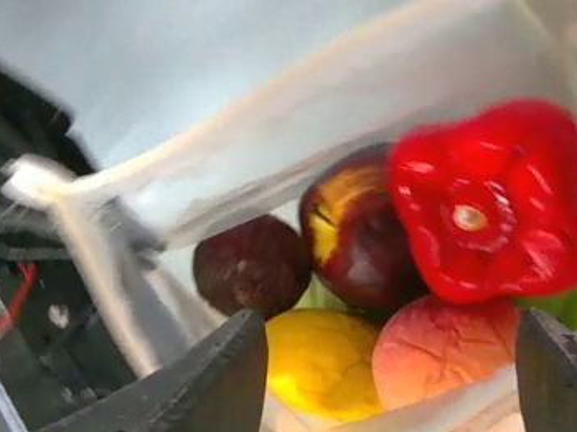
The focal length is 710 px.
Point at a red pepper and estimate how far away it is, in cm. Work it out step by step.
Pixel: (487, 172)
Opposite edges: (480, 114), (499, 296)
Size in the image = sqrt((499 - 480)^2 + (296 - 114)^2) = 183 px
Actual size: about 6.3 cm
Depth = focal length * actual size / size in the image = 710 * 6.3 / 183 = 24.4 cm
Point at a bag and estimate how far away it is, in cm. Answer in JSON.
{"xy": [516, 35], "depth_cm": 20.8}
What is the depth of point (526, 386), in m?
0.135
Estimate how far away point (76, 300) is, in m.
0.499
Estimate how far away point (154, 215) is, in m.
0.217
